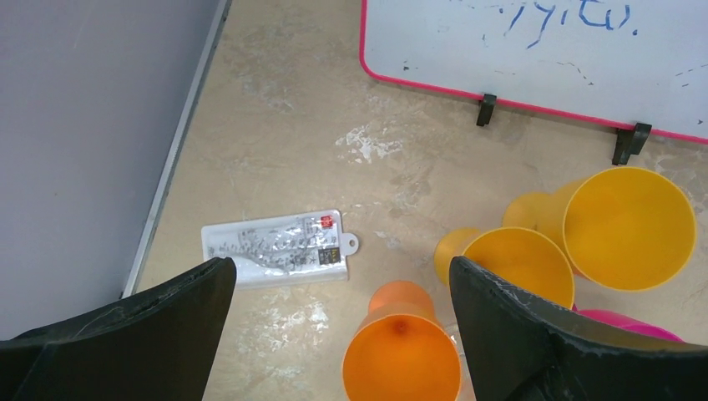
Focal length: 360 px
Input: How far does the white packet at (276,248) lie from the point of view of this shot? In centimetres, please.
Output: 42.7 cm
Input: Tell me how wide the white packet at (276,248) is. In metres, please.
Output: 0.081 m
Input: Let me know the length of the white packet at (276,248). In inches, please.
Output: 7.5 in
